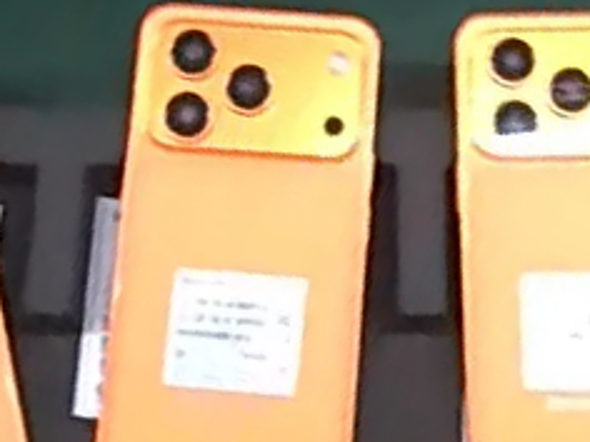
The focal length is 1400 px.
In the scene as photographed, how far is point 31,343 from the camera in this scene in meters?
0.443

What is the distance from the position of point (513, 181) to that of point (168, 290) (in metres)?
0.112

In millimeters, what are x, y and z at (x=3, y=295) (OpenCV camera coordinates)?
(-89, 23, 440)

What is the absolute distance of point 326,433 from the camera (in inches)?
16.88

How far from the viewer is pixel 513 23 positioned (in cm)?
44.2

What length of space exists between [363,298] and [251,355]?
3.8 centimetres

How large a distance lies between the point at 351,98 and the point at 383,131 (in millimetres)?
15

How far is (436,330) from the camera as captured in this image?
1.424 feet

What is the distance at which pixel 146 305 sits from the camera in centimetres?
43.2

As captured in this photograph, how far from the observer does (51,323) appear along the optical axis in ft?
1.463

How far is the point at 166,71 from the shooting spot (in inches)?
17.37

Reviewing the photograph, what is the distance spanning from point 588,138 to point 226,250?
0.391 ft

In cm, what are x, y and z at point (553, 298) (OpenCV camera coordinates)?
(8.0, 2.4, 42.9)

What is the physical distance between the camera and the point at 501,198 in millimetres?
436

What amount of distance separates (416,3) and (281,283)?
132 mm

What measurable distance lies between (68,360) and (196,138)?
0.263 ft

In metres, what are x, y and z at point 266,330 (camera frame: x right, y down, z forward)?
(-0.008, 0.033, 0.431)

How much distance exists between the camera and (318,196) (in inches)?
17.30
